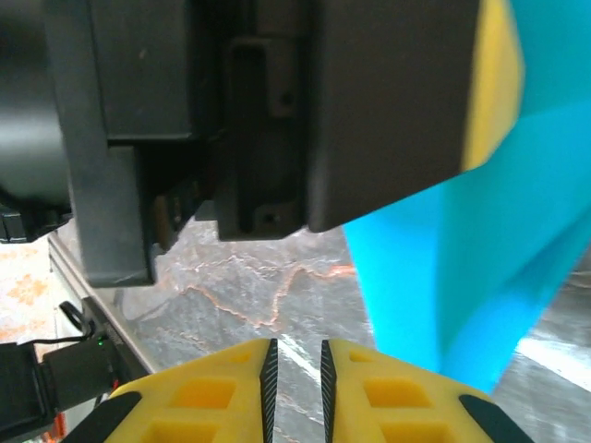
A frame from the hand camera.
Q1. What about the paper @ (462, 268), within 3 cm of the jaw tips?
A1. no

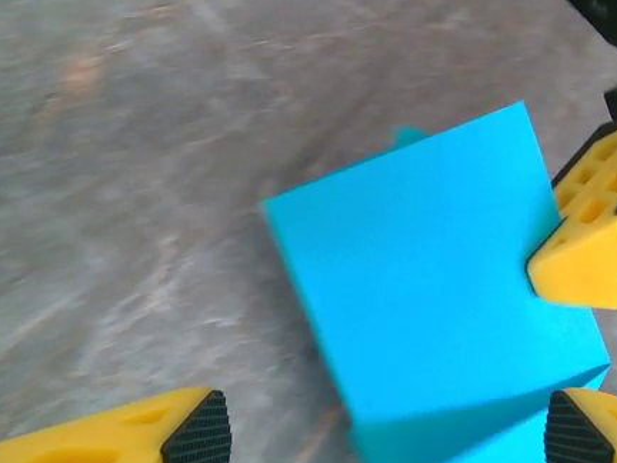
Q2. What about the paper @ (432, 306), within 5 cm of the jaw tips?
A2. no

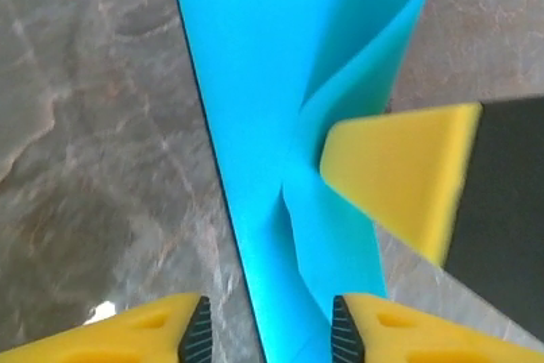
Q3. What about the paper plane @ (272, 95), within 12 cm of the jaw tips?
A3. yes

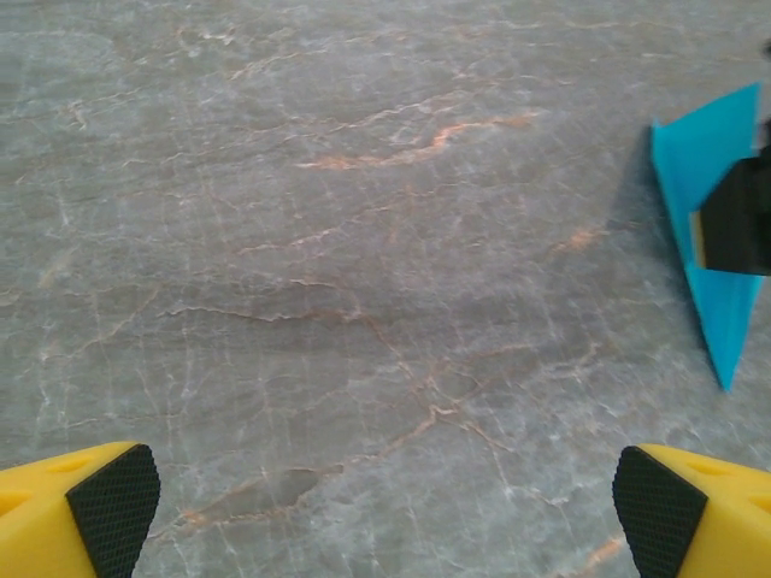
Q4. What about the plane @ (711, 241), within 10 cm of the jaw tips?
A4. no

